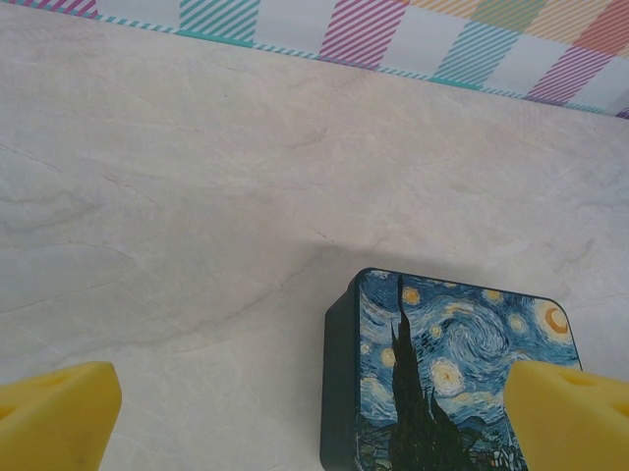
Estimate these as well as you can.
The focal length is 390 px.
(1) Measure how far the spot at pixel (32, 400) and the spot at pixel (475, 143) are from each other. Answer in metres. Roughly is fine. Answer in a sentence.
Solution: The vector from the spot at pixel (32, 400) to the spot at pixel (475, 143) has a length of 0.52 m.
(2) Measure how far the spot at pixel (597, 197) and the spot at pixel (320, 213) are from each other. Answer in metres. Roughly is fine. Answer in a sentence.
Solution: The vector from the spot at pixel (597, 197) to the spot at pixel (320, 213) has a length of 0.40 m.
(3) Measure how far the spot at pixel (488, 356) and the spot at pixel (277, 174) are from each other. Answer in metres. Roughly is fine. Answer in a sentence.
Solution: The vector from the spot at pixel (488, 356) to the spot at pixel (277, 174) has a length of 0.24 m.
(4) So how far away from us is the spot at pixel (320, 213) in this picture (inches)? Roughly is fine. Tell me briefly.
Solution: The depth of the spot at pixel (320, 213) is 15 in.
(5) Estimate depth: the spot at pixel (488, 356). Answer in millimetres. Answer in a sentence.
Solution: The spot at pixel (488, 356) appears at a camera distance of 256 mm.
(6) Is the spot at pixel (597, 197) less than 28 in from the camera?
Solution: Yes.
